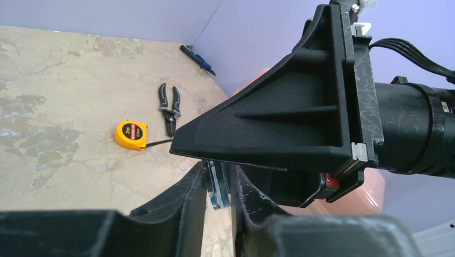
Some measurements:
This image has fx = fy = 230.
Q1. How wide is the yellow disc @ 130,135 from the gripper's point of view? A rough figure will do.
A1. For the yellow disc @ 130,135, the width is 55 mm.

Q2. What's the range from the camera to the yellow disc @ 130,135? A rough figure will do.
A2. The depth at the yellow disc @ 130,135 is 437 mm.

